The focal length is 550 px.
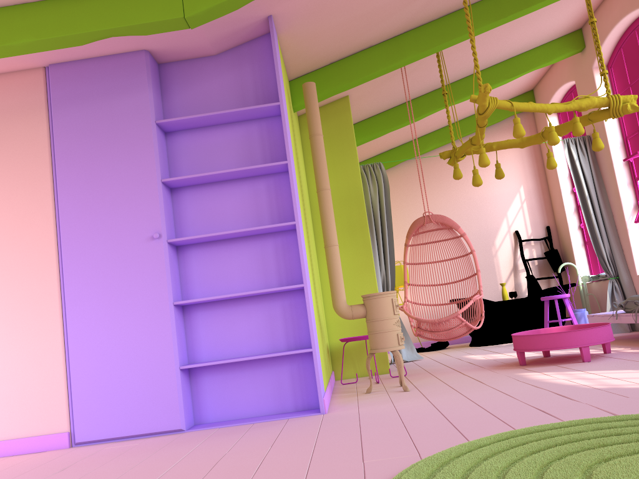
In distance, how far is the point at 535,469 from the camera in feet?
6.09

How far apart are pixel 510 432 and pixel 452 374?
2870 mm

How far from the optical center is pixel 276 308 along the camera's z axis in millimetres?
4269

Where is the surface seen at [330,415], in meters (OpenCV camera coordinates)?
(0.08, 1.18, 3.85)

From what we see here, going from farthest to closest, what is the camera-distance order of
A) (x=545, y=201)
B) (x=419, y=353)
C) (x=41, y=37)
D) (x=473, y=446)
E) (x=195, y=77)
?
(x=545, y=201) > (x=419, y=353) > (x=195, y=77) > (x=41, y=37) > (x=473, y=446)

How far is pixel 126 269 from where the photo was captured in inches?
162

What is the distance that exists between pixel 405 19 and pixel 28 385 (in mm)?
4536

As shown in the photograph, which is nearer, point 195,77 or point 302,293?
point 302,293

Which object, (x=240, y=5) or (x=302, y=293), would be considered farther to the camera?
(x=302, y=293)

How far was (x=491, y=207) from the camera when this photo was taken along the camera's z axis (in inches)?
375

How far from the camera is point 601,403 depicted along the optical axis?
2.99 metres

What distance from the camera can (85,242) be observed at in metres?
4.16

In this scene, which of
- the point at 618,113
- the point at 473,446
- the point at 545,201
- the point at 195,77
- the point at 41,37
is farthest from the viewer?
the point at 545,201

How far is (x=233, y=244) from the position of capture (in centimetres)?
435

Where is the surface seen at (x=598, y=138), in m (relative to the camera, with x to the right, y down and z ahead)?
(2.53, -0.97, 5.02)

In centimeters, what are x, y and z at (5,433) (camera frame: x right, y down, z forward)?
(-228, 136, 402)

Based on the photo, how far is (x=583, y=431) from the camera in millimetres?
2285

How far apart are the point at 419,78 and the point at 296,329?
4.09 meters

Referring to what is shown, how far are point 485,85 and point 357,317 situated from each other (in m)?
2.17

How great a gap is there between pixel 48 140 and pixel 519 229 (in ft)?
24.8

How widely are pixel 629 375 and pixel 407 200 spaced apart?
610 centimetres

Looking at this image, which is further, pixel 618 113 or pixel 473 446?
pixel 618 113

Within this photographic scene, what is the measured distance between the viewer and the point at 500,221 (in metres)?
9.47
